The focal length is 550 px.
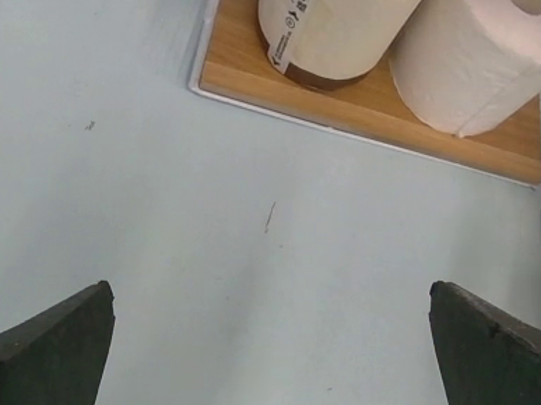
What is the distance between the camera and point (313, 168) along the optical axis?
0.409 metres

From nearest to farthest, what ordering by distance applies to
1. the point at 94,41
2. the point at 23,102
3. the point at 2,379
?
1. the point at 2,379
2. the point at 23,102
3. the point at 94,41

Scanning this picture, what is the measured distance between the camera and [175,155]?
0.385 meters

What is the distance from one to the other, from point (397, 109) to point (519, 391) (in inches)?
14.19

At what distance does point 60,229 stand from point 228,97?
0.153 metres

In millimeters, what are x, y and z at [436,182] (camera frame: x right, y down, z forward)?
(132, -16, 433)

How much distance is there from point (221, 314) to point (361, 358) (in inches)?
3.92

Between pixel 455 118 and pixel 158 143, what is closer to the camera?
pixel 158 143

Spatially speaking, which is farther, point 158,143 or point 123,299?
point 158,143

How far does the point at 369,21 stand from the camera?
1.146 feet

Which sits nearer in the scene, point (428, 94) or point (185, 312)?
point (185, 312)

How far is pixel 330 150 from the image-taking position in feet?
1.373

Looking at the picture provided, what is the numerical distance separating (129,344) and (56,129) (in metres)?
0.152

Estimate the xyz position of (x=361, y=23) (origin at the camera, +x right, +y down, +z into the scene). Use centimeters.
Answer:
(5.8, -11.4, 35.1)

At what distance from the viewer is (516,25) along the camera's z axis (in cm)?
35.5

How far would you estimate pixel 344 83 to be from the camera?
0.416 m

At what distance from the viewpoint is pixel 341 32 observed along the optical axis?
0.361 meters

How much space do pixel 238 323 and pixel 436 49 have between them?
0.232m

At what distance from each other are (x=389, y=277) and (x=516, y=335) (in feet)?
0.971

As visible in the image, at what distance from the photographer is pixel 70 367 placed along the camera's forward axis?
11.8 centimetres

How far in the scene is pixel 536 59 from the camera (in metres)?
0.352

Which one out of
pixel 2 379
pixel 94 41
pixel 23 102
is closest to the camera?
pixel 2 379

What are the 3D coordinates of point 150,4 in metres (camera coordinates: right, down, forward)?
(-0.092, -0.151, 0.425)
